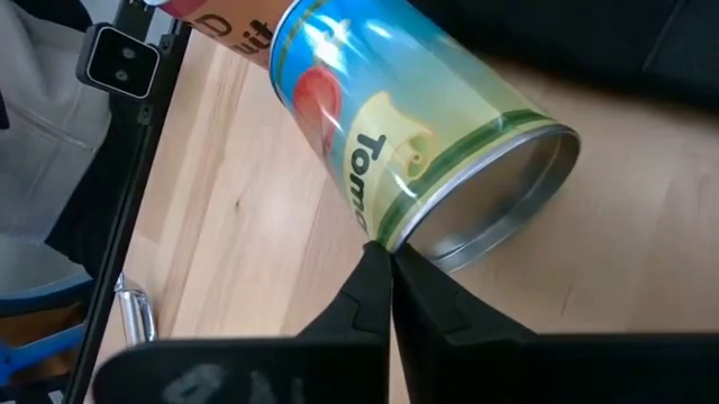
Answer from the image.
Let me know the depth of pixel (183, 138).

279 mm

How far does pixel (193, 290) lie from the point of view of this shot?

242 mm

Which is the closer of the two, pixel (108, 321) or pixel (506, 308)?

pixel (506, 308)

